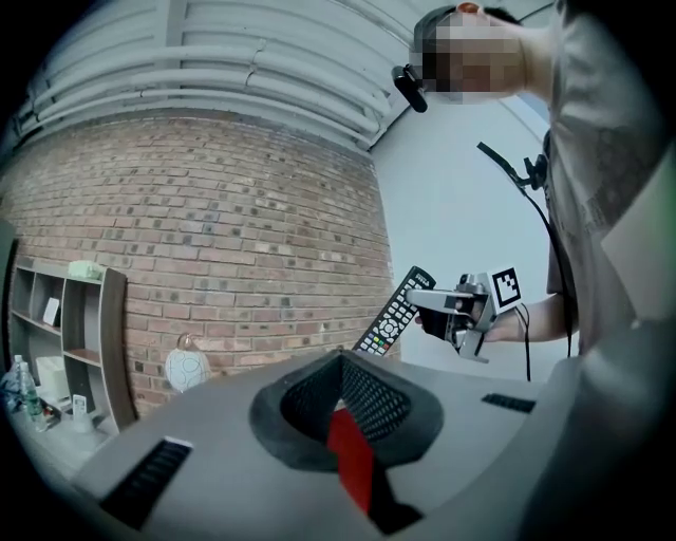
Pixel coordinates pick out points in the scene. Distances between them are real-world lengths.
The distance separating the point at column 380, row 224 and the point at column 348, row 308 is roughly 67.7 cm.
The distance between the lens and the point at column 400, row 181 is 109.6 cm.
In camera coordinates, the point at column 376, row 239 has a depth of 107.3 cm.
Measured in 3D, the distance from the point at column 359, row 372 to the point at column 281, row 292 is 65.1 cm.
